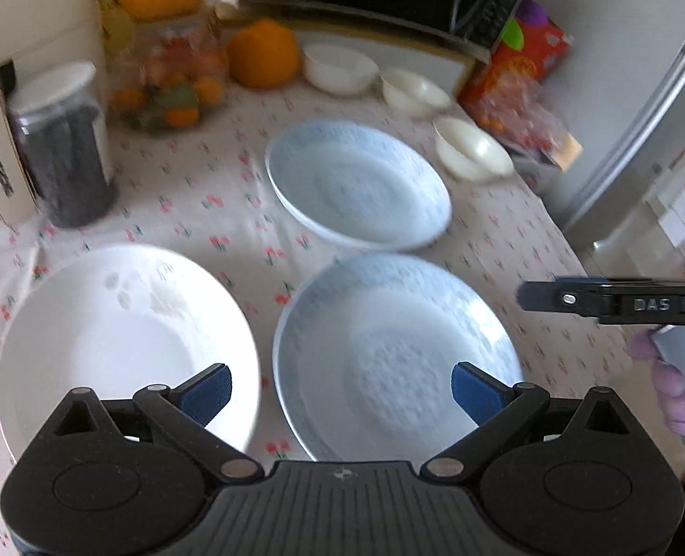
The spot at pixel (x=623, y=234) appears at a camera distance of 1283 mm.
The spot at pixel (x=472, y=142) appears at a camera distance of 413 mm.
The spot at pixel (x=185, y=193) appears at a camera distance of 262 mm.
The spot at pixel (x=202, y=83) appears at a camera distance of 296 mm.
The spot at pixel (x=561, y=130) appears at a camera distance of 652 mm.
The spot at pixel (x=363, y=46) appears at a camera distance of 466 mm.
